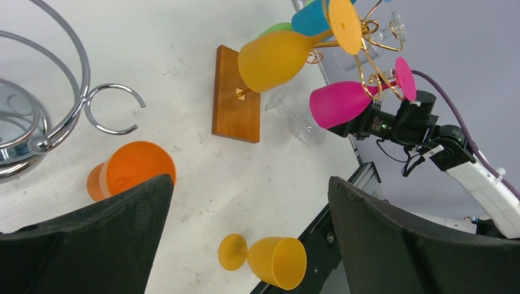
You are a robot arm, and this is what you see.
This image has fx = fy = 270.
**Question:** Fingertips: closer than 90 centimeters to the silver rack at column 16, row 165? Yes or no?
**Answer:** Yes.

